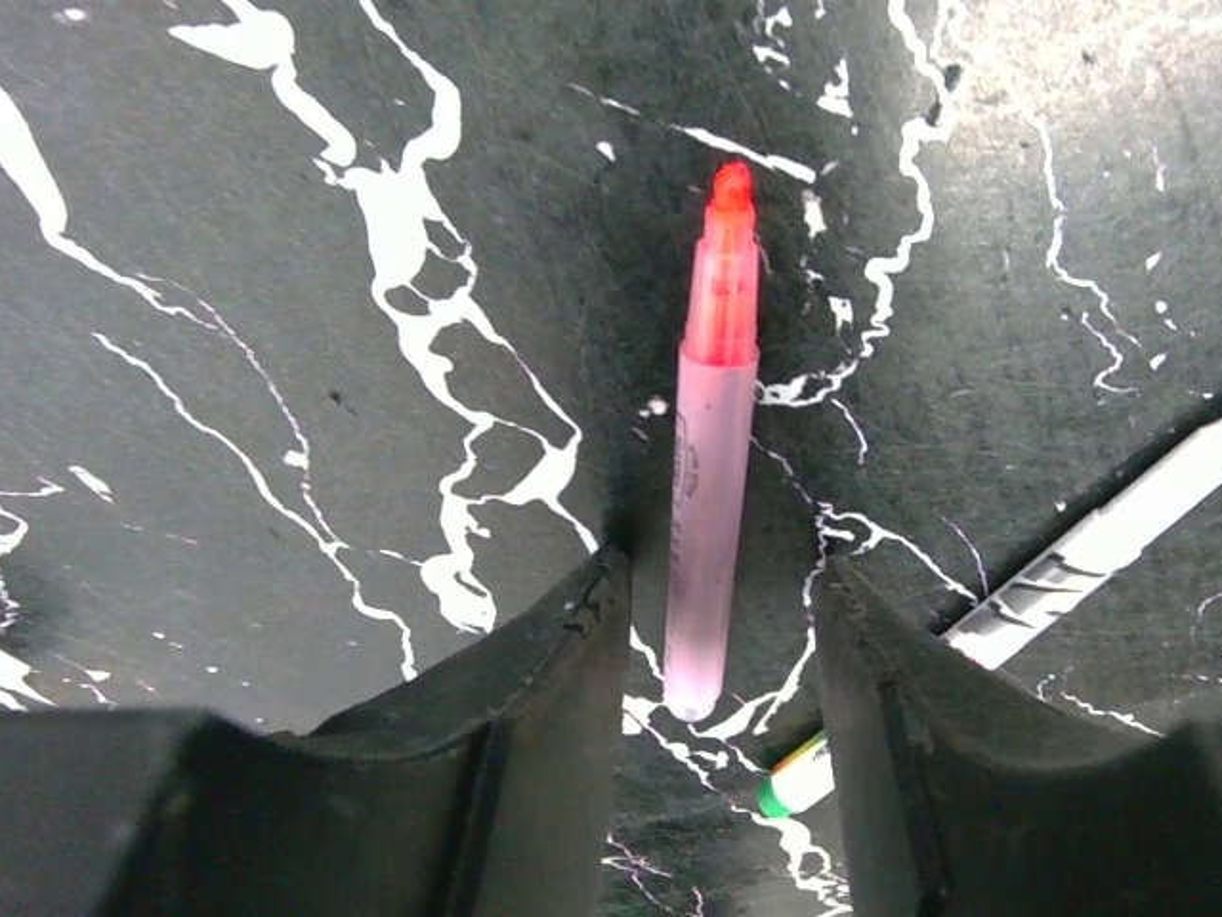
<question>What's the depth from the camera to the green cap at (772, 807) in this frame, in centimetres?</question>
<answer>18.2</answer>
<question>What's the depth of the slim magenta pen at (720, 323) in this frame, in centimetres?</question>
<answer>10.9</answer>
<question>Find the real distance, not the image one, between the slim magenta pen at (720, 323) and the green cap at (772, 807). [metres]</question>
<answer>0.120</answer>
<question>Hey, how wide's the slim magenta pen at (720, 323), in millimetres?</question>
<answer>11</answer>
